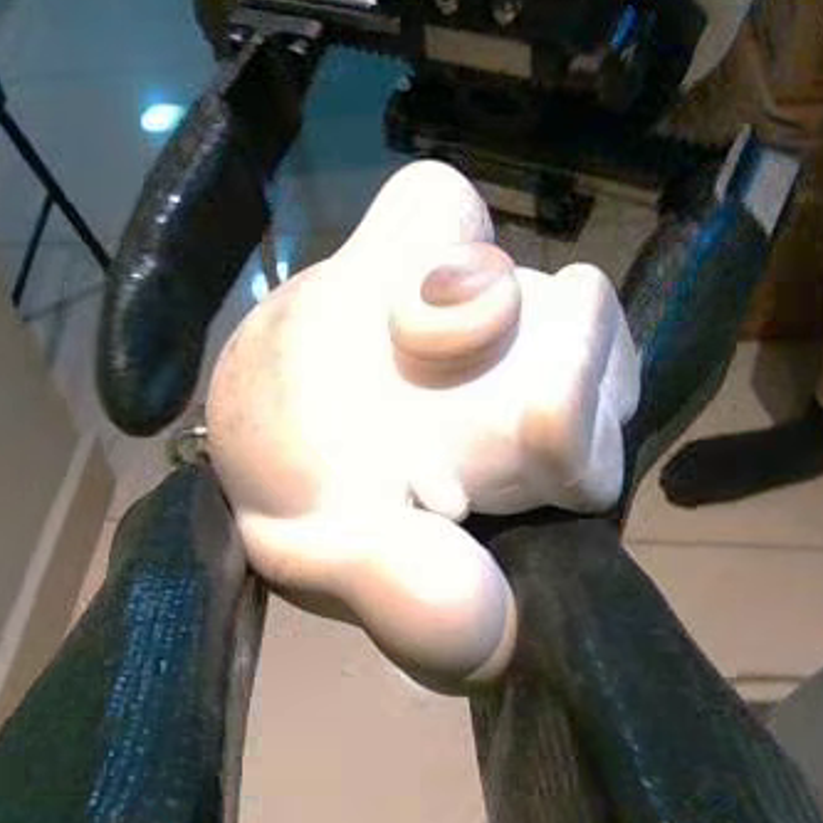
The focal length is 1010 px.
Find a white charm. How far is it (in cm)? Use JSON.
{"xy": [411, 404], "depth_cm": 8.4}
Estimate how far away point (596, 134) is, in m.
0.16
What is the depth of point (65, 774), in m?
0.06
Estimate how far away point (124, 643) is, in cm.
7.1
